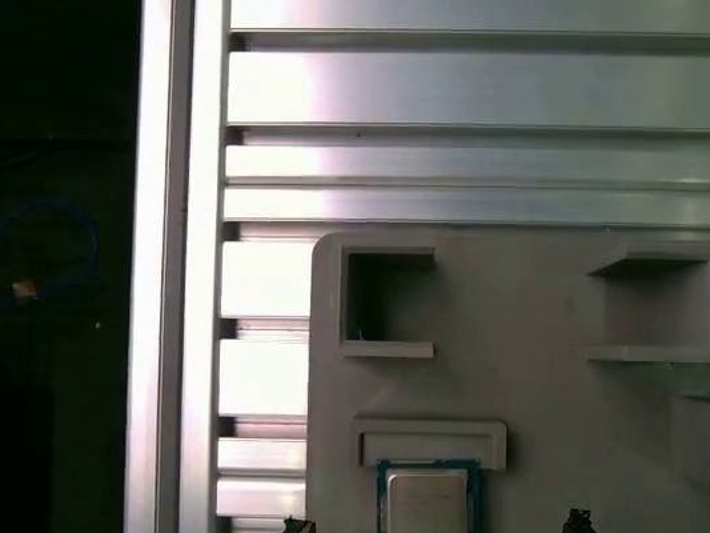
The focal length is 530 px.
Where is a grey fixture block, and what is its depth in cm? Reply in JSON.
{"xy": [384, 439], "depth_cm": 19.6}
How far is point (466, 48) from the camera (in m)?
0.22
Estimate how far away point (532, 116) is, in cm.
21.6
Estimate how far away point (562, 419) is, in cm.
20.4
